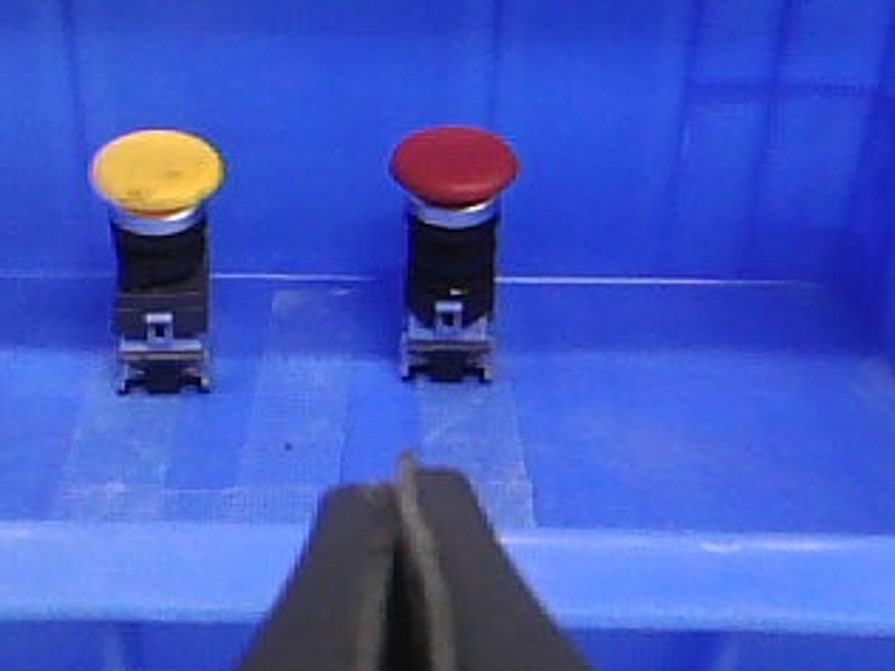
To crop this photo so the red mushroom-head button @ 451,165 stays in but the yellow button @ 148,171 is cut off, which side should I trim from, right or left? left
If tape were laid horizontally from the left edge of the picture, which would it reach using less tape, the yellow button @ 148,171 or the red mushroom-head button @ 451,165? the yellow button
